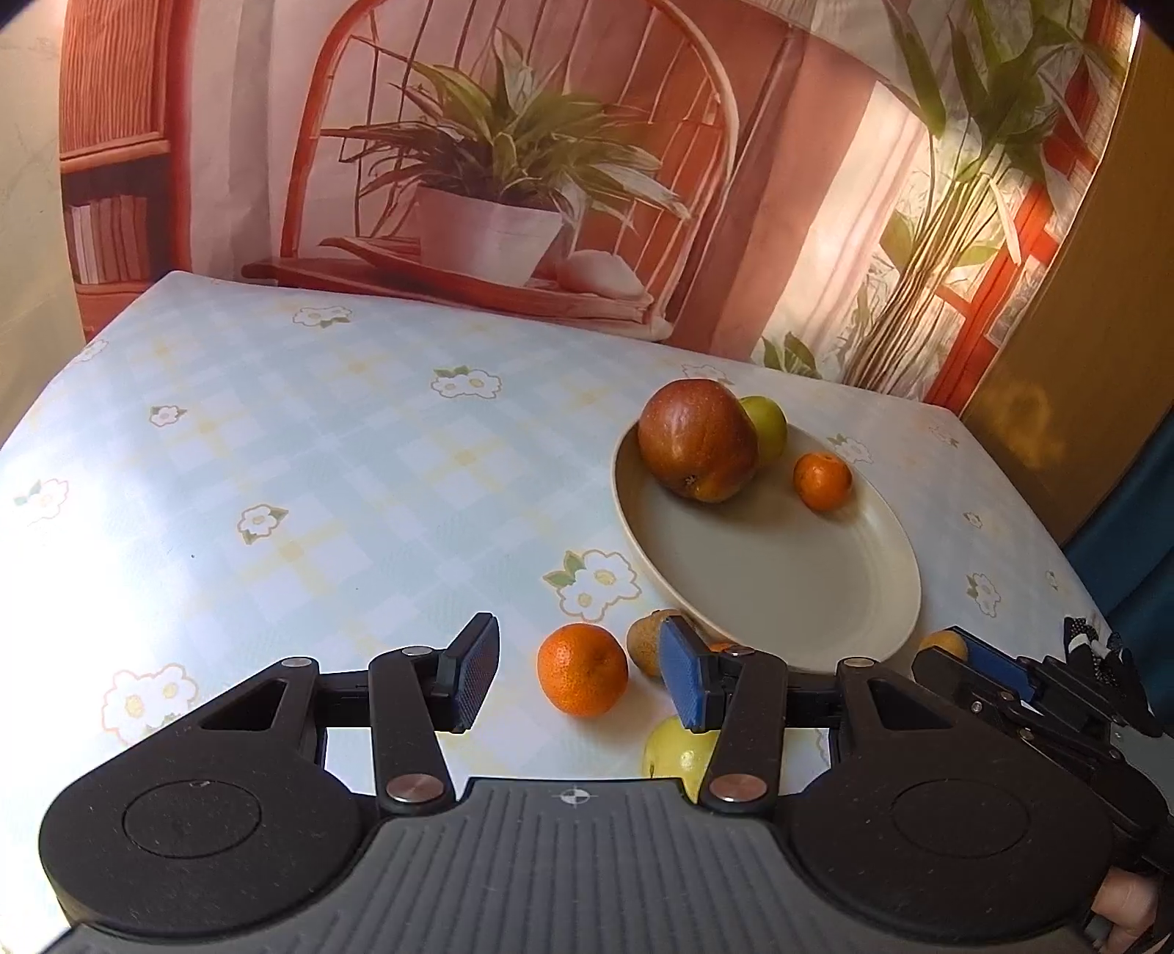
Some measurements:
**Verify: width of the large red apple at (698,442) > 7 in?**
No

**Distance, the large red apple at (698,442) to the plate at (772,574), in inches?**
About 3.3 in

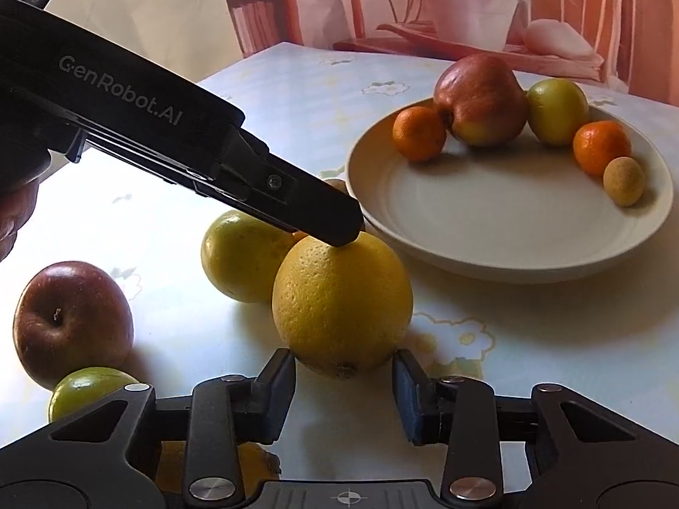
**Verify: width of the lemon at (342,305) > 4 in?**
No

**Distance, the red apple at (73,321) to the green fruit at (559,110), in inches?**
About 11.8 in

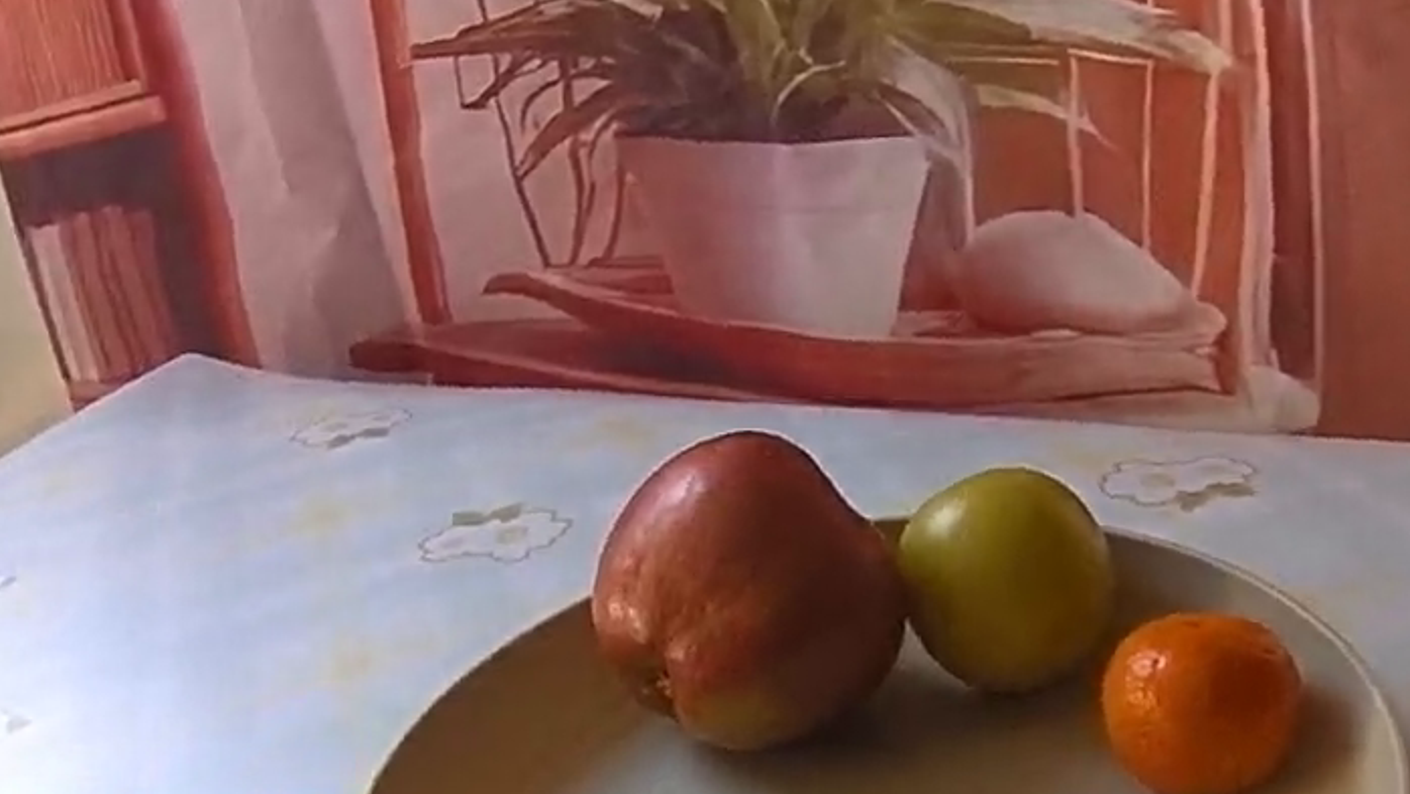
**Verify: width of the green fruit at (1009,572) > 3 in?**
No

**Distance, the green fruit at (1009,572) to the mandarin at (1198,691), in inches?**
About 2.0 in

